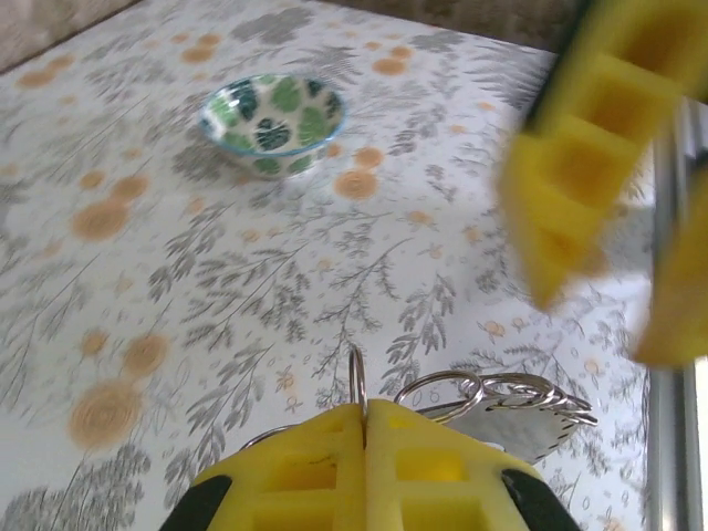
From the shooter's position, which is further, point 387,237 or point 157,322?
point 387,237

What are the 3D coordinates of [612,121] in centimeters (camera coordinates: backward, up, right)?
(-7.9, 2.7, 4.7)

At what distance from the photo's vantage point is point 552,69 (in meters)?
0.078

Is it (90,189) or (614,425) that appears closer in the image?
(614,425)

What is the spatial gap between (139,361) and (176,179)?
18.0 cm

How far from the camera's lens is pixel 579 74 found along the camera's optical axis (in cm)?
7.5

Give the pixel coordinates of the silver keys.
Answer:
[519,429]

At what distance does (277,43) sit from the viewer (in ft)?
1.821

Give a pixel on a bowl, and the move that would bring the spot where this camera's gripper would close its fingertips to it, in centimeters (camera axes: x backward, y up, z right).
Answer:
[273,111], offset (-32.2, 18.4, -8.3)

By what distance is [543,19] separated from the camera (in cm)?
58.1

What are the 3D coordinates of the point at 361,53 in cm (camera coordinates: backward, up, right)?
(-54.3, 26.9, 0.4)

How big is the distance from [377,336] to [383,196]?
0.141 meters

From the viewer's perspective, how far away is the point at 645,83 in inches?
2.84

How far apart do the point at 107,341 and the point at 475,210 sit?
0.302m

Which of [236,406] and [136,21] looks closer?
[236,406]

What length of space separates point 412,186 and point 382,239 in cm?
7.1

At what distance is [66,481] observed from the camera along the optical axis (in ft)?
0.783

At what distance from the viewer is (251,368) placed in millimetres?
282

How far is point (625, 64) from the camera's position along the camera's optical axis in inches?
2.88

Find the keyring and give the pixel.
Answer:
(356, 382)
